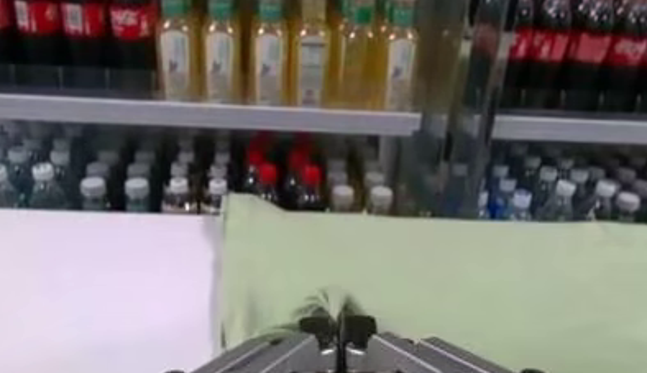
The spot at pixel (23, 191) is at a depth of 90.0 cm.
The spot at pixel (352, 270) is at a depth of 33.0 cm.
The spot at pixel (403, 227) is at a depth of 38.2 cm.
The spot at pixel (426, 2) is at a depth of 87.8 cm.
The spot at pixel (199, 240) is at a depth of 34.3 cm.
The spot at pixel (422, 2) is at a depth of 88.2 cm.
